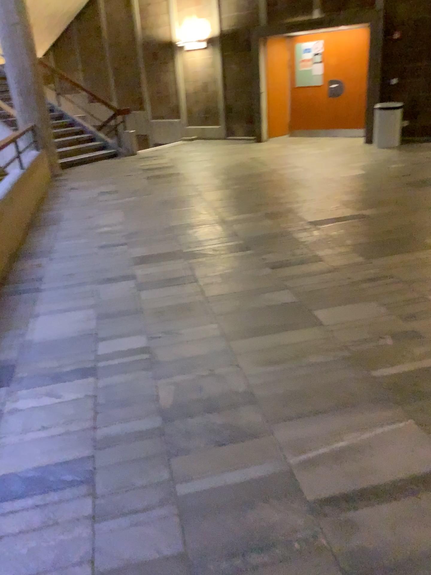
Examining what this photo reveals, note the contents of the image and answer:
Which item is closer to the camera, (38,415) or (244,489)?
(244,489)

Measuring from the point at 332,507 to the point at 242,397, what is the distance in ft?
2.34

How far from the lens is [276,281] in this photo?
3488mm

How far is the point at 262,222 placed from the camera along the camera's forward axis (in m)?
4.75

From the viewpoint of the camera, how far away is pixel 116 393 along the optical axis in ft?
7.82

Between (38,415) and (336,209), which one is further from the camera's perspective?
(336,209)

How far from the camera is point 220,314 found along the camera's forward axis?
307 centimetres

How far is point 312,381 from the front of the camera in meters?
2.35

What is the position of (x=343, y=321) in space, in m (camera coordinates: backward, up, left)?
(-2.87, -0.24, -0.78)

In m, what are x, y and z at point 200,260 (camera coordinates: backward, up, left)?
(-3.99, 0.17, 0.12)

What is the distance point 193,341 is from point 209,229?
214 cm

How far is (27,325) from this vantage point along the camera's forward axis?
10.3 feet

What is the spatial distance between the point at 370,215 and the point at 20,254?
339cm

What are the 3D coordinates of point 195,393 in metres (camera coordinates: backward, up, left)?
(-2.34, -0.55, 0.09)

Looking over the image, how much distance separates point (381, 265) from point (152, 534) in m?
2.64

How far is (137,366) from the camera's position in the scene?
102 inches

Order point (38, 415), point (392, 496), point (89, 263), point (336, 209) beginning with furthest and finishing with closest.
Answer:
point (336, 209) → point (89, 263) → point (38, 415) → point (392, 496)

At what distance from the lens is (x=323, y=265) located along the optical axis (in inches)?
145

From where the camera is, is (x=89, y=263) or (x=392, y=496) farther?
(x=89, y=263)

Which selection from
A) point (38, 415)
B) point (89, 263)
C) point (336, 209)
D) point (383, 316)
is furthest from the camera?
point (336, 209)

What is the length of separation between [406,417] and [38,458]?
158 centimetres

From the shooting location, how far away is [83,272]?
399 cm

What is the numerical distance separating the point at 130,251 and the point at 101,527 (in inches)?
116
